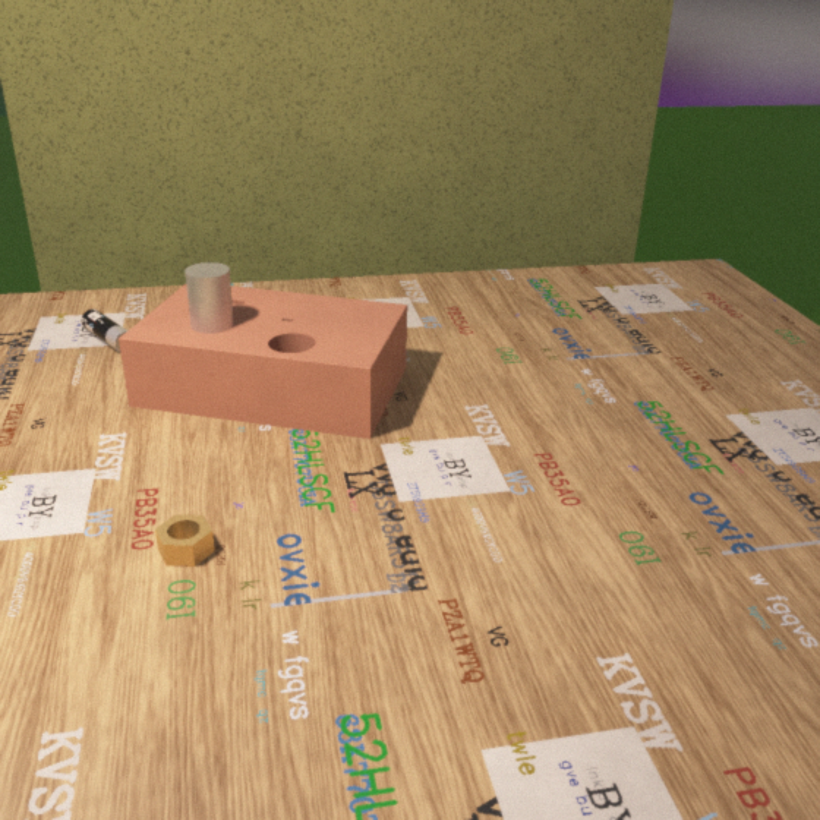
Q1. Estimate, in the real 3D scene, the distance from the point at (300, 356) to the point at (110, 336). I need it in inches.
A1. 9.3 inches

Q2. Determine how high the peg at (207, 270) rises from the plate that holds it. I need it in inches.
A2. 1.9 inches

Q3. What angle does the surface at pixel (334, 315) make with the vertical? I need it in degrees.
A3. 90 degrees

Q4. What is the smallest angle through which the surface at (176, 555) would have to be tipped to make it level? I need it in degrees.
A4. 90 degrees

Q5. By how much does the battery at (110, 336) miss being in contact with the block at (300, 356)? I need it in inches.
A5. 1.8 inches

